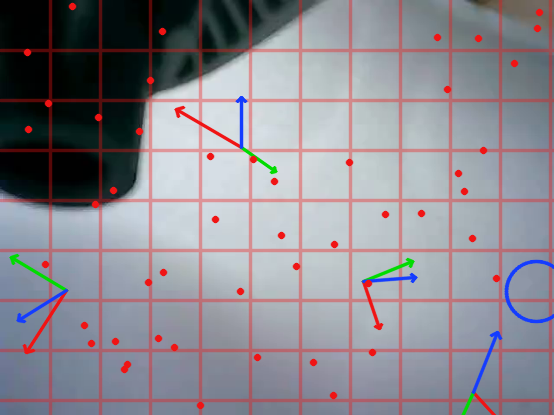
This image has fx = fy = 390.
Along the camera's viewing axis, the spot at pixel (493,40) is 14 cm out.
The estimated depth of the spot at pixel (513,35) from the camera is 14 cm.
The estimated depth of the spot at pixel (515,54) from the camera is 14 cm.
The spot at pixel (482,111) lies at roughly 15 cm from the camera.
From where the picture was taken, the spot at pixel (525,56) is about 14 cm away.
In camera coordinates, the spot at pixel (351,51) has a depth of 15 cm.
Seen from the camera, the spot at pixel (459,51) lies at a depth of 14 cm.
